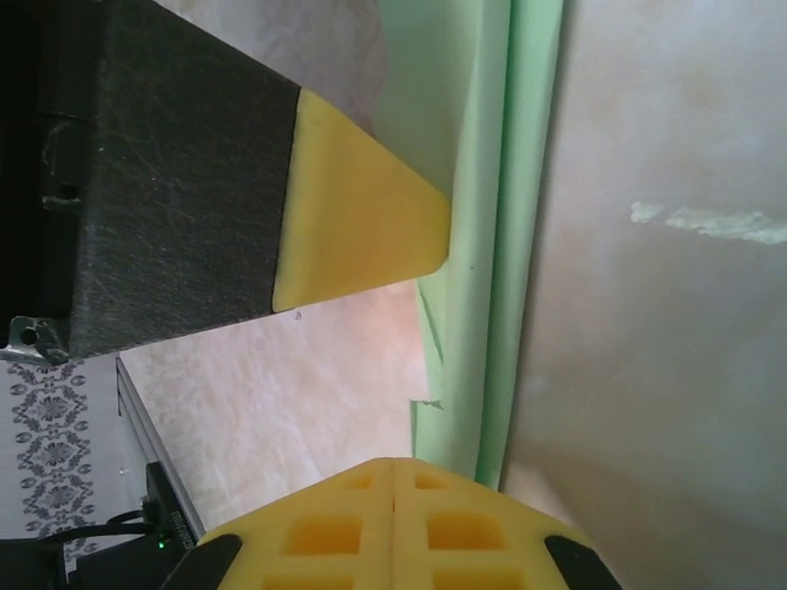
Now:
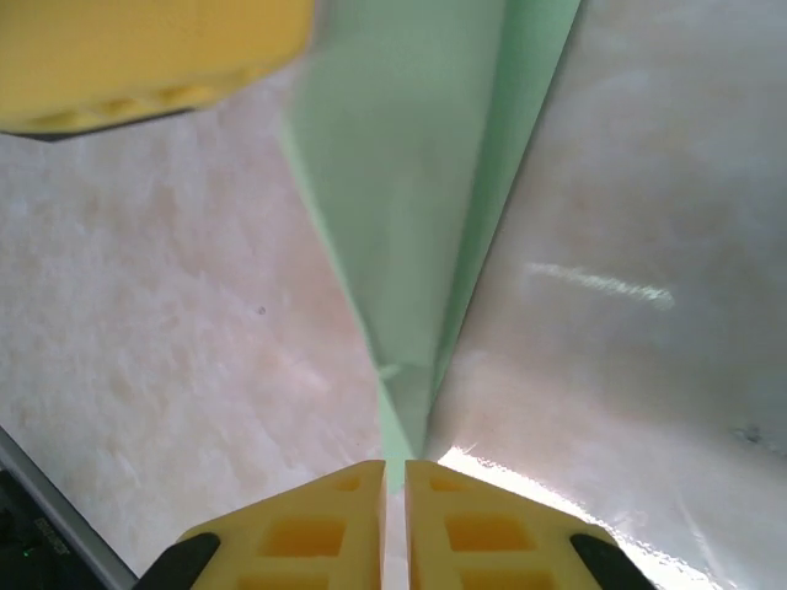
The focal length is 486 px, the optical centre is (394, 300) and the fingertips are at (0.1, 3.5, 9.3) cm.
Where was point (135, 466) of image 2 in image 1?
[223, 473]
